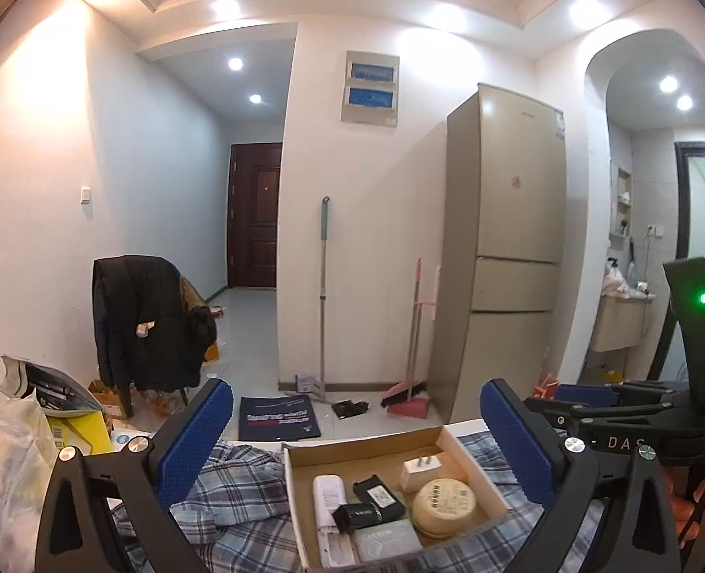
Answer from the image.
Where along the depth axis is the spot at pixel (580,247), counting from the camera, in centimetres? I'd estimate 133.6 centimetres.
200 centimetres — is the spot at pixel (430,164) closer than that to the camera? Yes.
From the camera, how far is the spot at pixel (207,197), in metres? About 3.260 metres from the camera.
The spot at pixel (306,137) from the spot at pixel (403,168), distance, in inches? Straight line: 22.5 inches.
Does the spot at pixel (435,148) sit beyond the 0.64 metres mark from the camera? Yes.
